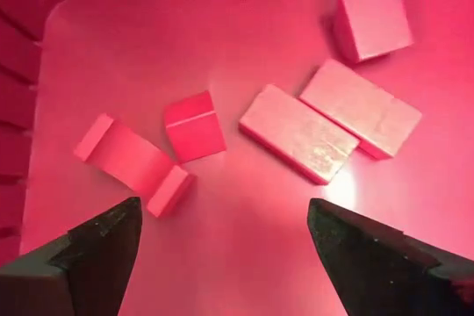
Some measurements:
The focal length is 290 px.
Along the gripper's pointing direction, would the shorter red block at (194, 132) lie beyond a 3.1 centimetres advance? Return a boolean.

true

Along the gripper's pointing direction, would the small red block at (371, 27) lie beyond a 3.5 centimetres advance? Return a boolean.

true

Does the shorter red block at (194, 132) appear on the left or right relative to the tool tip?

left

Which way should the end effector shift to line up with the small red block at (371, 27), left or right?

right

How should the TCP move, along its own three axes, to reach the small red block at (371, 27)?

right by 8.7 centimetres, up by 7.2 centimetres, forward by 8.0 centimetres

